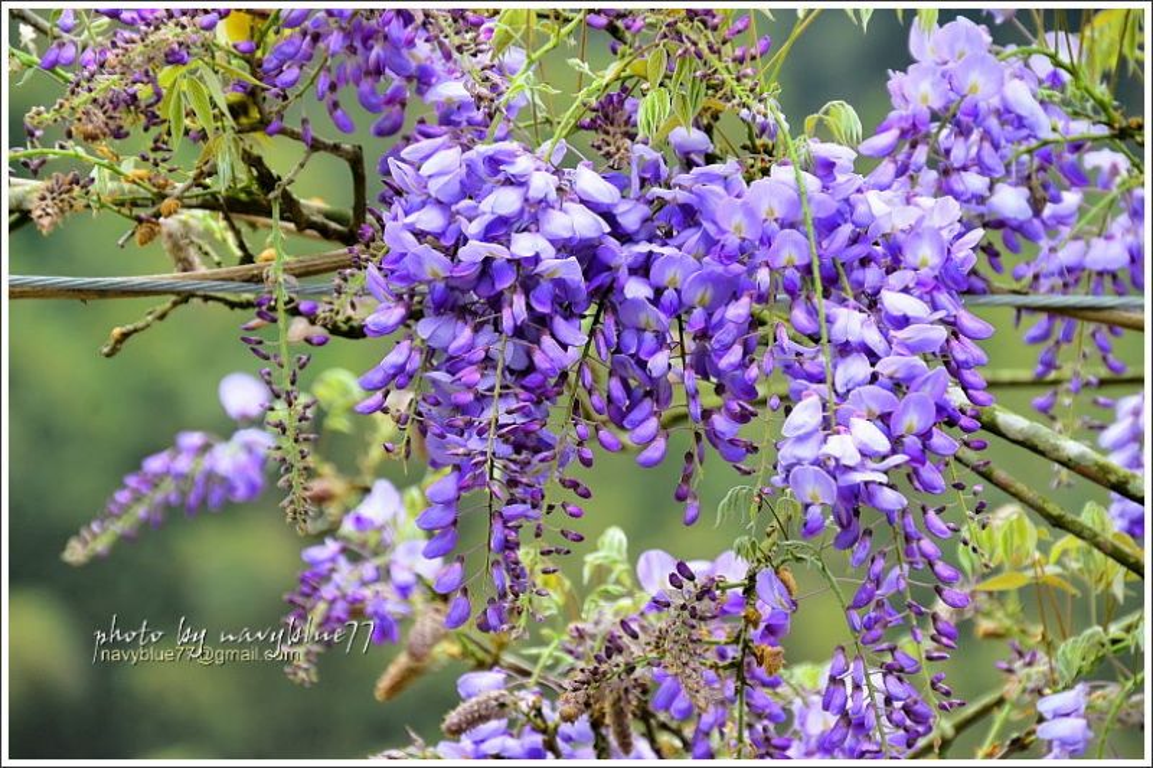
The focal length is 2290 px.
Q1. Determine the physical width of the metal wire at (156, 284).
A1. It measures about 0.8 cm.

Q2. Tell me the width of the hanging flower raceme at (490, 339) in the real world.
A2. 10.9 cm wide.

Q3. How wide is the purple flower cluster at (668, 330) from the gripper's point of view?
A3. 31.5 cm or so.

Q4. How long is it, the hanging flower raceme at (490, 339)?
A4. close to 24.4 cm

Q5. Tell me the distance from the viewpoint to the green stem at (812, 245).
A5. Maybe 113.9 cm.

Q6. Tell me the distance from the viewpoint to the purple flower cluster at (668, 330).
A6. I'd say 117.4 cm.

